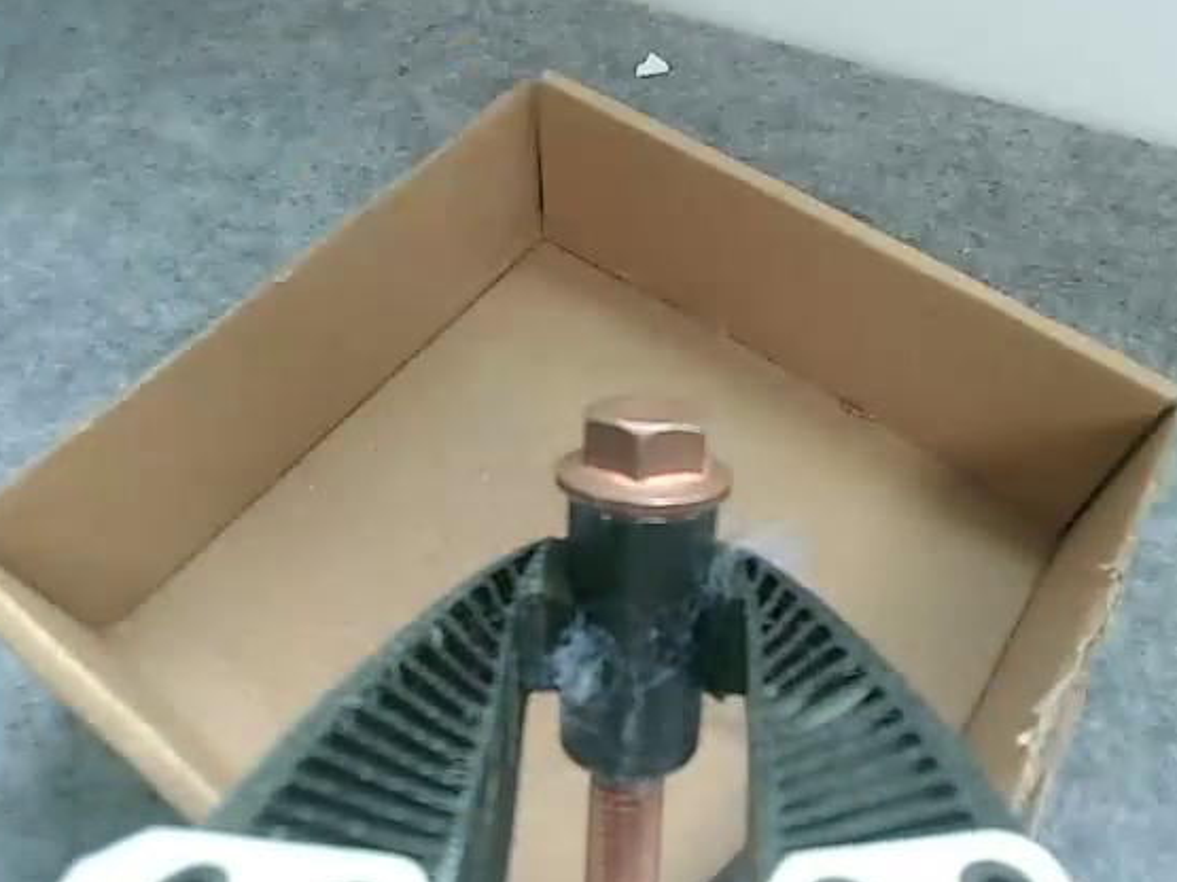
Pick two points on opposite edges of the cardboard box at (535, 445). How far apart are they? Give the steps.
Physical span ~ 19.5 cm
Edges: (57, 449), (1170, 441)
Apparent span = sqrt((1170 - 57)**2 + (449 - 441)**2) = 1113 px
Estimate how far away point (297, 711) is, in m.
0.19
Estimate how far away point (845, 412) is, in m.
0.23
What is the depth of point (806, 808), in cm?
8.2
